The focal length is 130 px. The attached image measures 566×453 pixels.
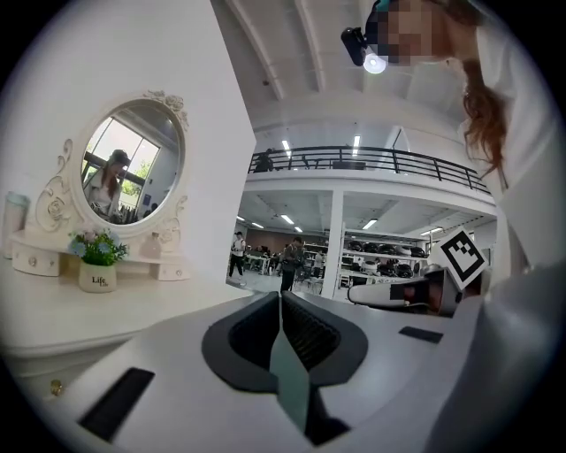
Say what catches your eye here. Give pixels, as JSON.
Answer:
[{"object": "table", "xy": [105, 309]}]

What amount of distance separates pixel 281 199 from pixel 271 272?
8.980 ft

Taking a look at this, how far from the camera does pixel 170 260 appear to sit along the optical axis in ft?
1.544

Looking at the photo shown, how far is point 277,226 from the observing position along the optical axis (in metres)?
4.761

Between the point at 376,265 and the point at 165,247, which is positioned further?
the point at 376,265

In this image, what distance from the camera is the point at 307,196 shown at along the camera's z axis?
327.3 centimetres

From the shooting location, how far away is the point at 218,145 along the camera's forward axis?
0.773 m

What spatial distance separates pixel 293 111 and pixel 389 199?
3.725 meters

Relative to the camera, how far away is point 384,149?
98.88 inches

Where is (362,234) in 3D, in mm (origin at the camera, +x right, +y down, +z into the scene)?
(1658, 145, 2493)

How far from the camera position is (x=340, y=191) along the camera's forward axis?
251.2 cm

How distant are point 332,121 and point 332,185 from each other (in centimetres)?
263.0

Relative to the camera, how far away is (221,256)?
0.944 metres

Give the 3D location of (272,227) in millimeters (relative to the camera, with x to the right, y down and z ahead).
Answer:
(-306, 32, 4832)

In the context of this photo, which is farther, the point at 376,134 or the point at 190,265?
the point at 376,134

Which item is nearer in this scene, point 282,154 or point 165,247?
point 165,247

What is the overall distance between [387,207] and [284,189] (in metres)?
2.680

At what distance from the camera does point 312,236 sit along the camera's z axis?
4506mm
